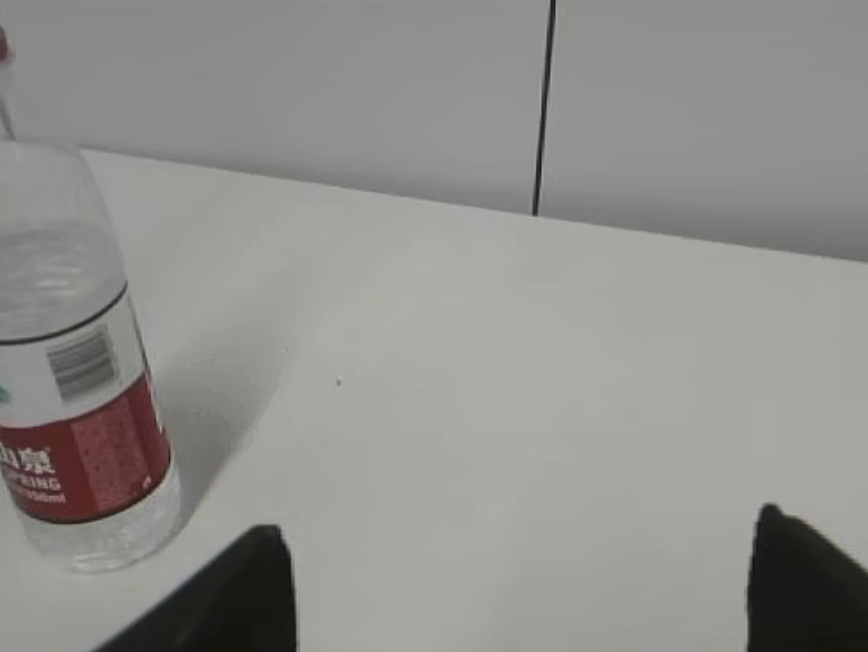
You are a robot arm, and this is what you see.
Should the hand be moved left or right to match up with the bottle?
left
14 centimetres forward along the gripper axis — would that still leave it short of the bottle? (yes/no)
yes
